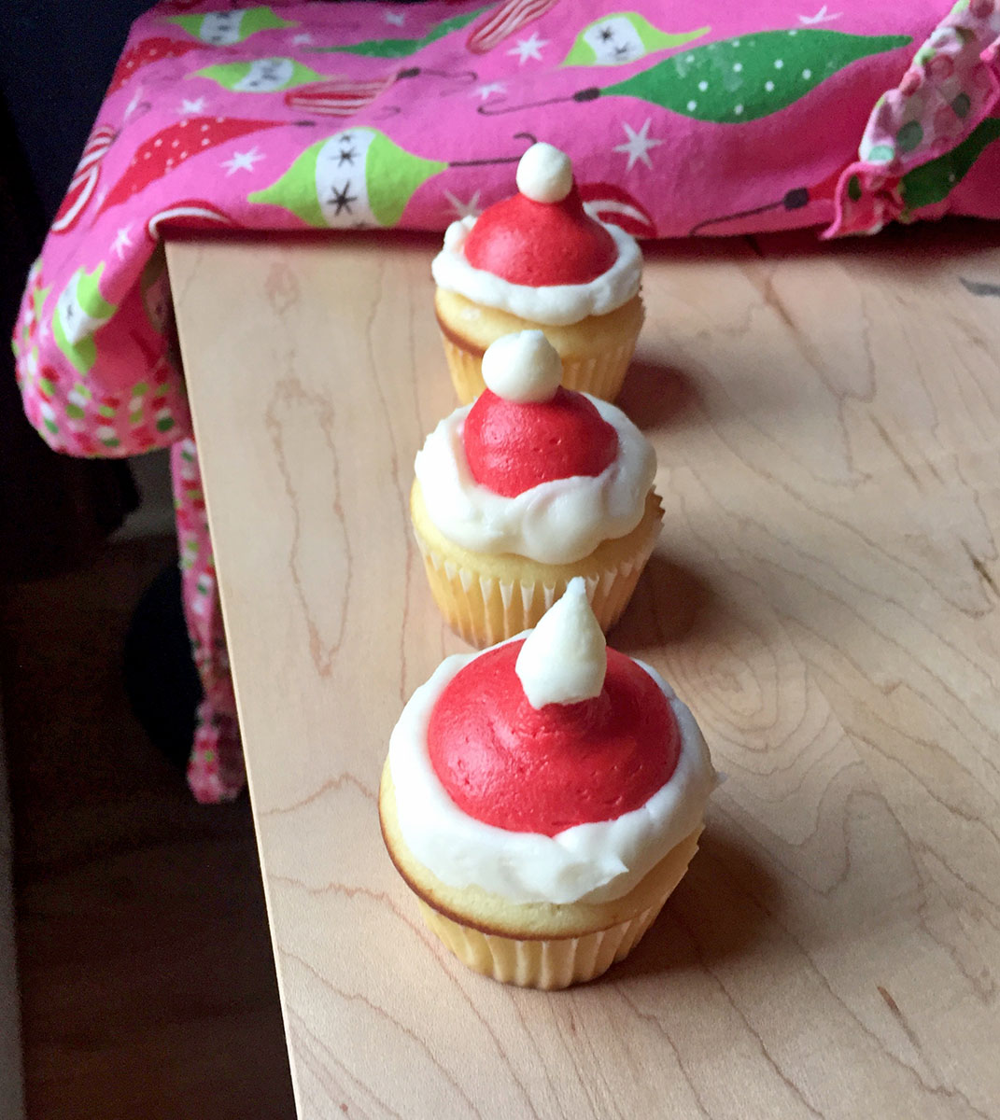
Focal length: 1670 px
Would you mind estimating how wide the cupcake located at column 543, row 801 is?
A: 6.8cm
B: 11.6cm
A: 6.8cm
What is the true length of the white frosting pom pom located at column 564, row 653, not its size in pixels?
2.7cm
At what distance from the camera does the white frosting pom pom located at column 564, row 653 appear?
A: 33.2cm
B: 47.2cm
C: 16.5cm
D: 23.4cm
A: 33.2cm
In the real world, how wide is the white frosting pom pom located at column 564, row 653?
1.7cm
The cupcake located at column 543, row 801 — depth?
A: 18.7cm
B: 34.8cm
B: 34.8cm
